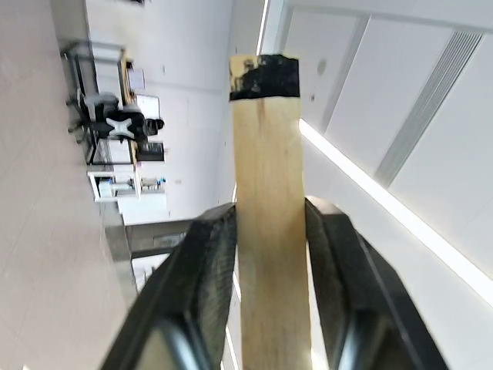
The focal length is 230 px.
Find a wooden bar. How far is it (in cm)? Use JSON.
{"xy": [264, 96], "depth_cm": 8.9}
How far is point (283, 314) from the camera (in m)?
0.089
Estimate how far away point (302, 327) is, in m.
0.089
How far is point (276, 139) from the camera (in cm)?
8.9
